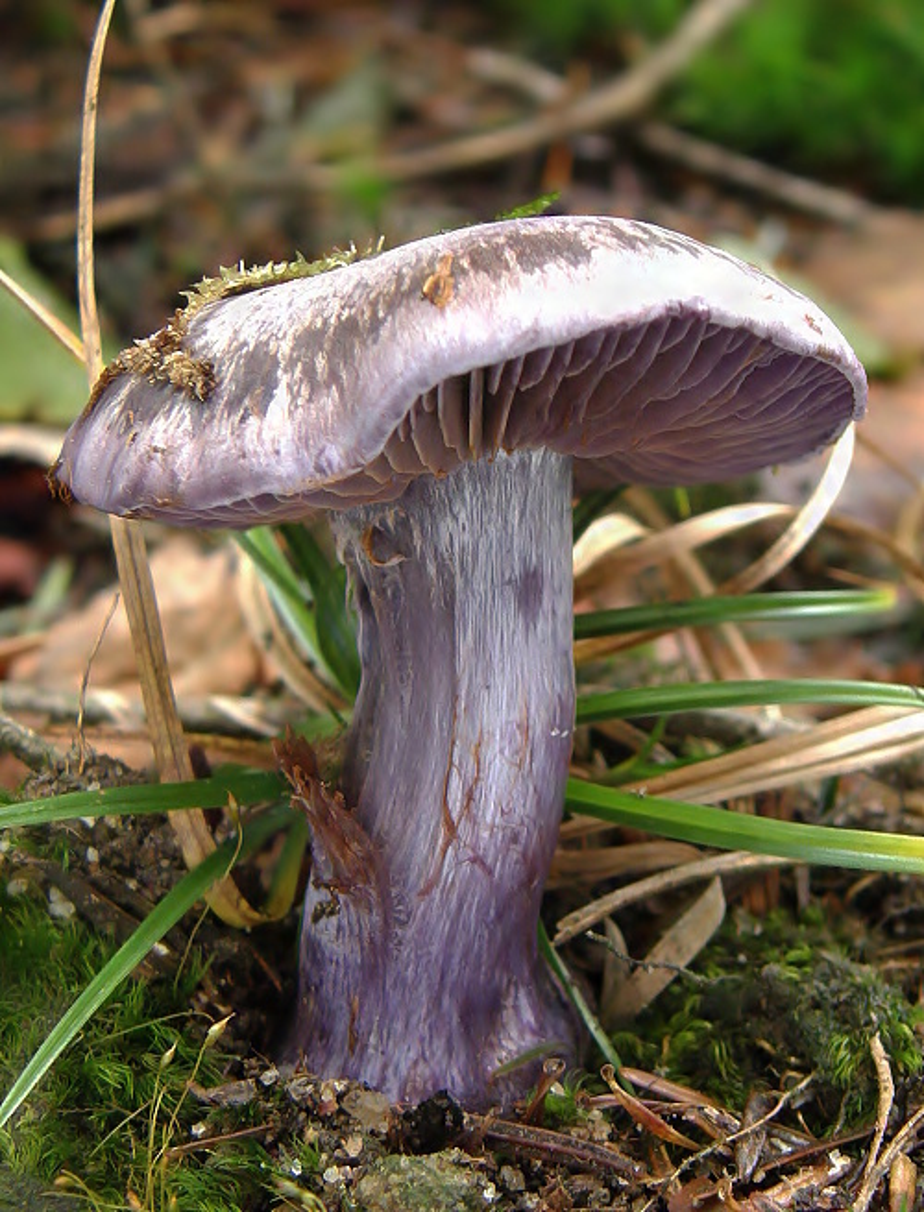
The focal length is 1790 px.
In real life, the mushroom cap near (464, 377) is about 6.5cm long.
At its longest, the mushroom stem near (444, 789) measures roughly 6.2cm.
Taking depth into account, the mushroom stem near (444, 789) and the grass blade near (730, 610) are 4.4cm apart.
